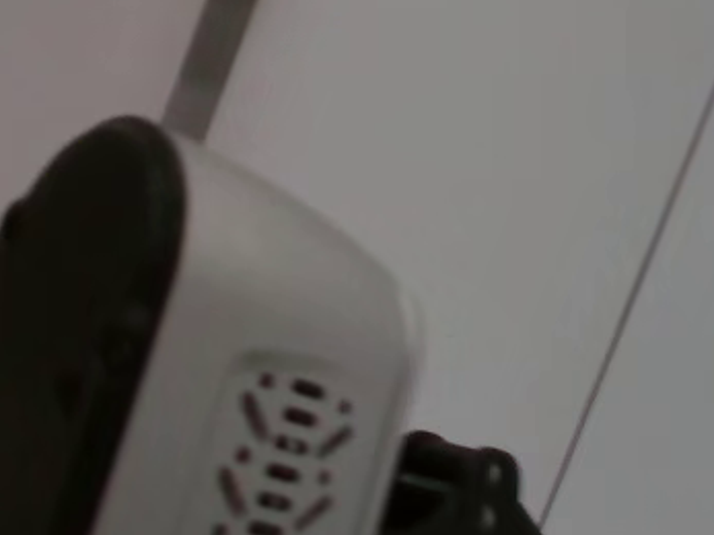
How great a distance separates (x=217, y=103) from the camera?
2.736ft

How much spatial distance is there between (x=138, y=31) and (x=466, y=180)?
0.22m

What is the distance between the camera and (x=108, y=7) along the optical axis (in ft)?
2.51

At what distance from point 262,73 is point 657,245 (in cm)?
29.8

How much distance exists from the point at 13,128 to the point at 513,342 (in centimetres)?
31.3

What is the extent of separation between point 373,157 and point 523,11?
0.421 ft

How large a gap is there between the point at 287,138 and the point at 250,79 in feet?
0.17

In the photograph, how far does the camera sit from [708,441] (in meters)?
0.59

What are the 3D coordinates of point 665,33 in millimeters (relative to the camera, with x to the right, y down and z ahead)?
(166, -127, 666)

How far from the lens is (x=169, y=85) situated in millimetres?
802

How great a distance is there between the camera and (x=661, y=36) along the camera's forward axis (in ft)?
2.19

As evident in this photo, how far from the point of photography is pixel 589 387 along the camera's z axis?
26.17 inches

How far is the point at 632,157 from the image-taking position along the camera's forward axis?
66.8 centimetres

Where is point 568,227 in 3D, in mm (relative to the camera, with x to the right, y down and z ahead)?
(118, -23, 688)

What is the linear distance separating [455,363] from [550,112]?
15.5 cm

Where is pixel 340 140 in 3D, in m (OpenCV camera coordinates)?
(-0.010, -0.079, 0.783)

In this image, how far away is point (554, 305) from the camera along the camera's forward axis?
688 mm

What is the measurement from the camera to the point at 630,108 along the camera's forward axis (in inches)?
26.48
